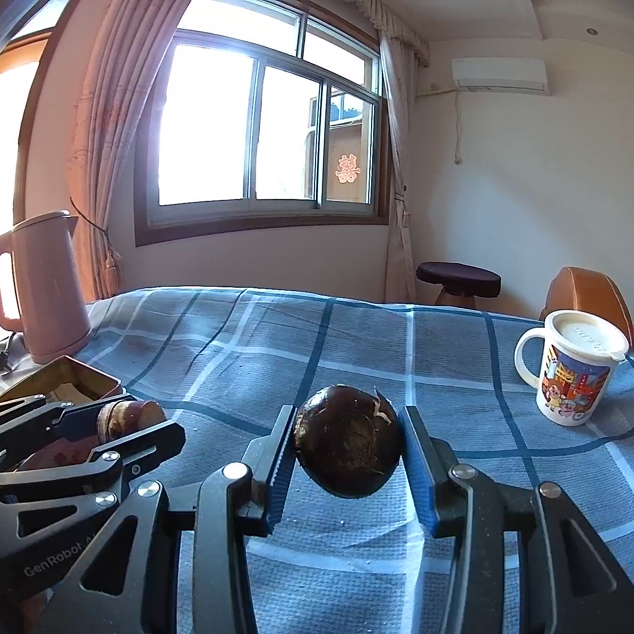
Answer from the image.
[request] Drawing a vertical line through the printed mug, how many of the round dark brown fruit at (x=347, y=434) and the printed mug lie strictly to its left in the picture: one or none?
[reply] One.
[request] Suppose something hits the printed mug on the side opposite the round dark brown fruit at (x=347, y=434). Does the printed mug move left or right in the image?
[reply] Left.
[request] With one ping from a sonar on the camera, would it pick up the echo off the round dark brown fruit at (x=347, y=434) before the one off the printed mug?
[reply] Yes.
